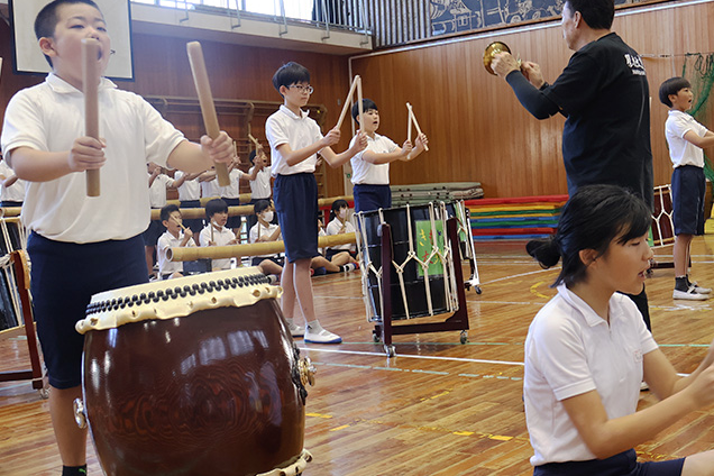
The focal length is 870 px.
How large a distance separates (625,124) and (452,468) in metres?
1.54

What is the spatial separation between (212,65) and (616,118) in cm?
1077

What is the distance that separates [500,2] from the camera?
13.7 metres

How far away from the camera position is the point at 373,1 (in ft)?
49.6

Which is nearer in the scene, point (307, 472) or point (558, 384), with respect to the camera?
point (558, 384)

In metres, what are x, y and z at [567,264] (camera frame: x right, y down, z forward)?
(0.50, 0.06, 2.08)

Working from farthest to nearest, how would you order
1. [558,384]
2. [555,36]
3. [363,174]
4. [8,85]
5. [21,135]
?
[555,36] > [8,85] > [363,174] > [21,135] > [558,384]

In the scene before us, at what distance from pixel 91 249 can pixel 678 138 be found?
4881 millimetres

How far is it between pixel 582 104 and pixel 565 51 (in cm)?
1034

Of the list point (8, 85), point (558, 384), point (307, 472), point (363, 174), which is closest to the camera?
point (558, 384)

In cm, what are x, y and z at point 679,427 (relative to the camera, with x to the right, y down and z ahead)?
(114, 67, 307)

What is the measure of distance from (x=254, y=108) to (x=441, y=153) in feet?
10.9

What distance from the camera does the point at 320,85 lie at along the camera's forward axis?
599 inches

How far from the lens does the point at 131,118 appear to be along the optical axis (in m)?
2.69

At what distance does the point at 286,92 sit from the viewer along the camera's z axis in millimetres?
5221

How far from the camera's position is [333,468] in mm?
2936

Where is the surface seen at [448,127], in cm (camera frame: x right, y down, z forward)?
(155, -187, 1475)

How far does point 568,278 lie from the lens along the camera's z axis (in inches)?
81.5

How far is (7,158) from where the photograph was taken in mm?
2469

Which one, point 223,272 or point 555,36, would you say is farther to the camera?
point 555,36

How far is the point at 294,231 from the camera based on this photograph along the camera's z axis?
5.28 metres

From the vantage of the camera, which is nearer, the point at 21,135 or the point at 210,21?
the point at 21,135

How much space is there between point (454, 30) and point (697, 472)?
42.2 feet
